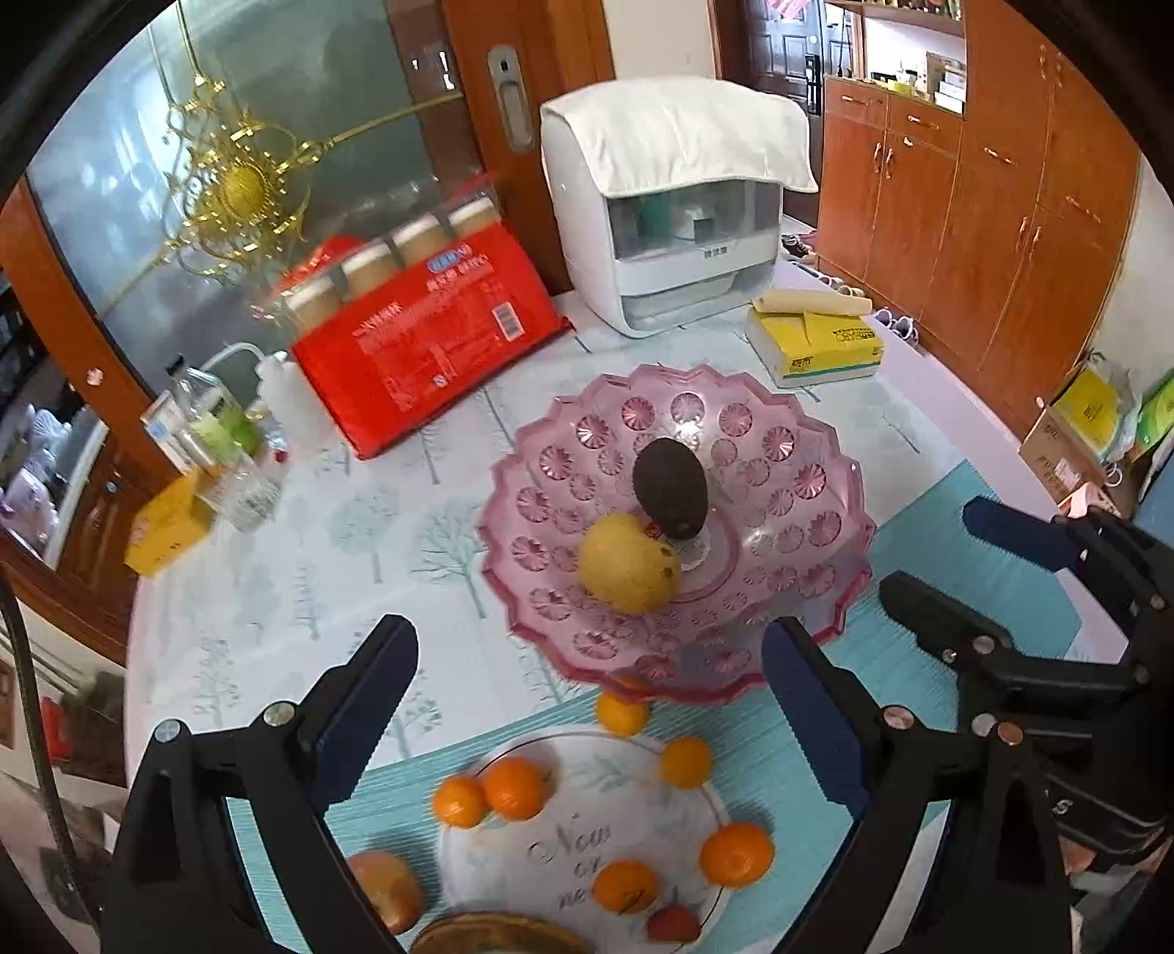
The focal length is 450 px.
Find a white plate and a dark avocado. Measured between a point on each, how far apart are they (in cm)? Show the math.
White plate: at (588, 830), depth: about 24.1 cm
Dark avocado: at (670, 489), depth: about 33.1 cm
Difference across the image: about 23.6 cm
Depth difference = 33.1 - 24.1 = 9.0 cm
Total distance = sqrt(difference across the image^2 + depth difference^2) = sqrt(23.6^2 + 9.0^2) = 25.3 cm
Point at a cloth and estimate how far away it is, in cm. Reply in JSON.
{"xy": [685, 135], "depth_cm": 32.0}
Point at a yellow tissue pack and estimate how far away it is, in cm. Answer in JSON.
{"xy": [815, 346], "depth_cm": 39.9}
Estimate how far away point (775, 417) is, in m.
0.346
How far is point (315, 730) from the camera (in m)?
0.065
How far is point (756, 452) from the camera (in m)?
0.358
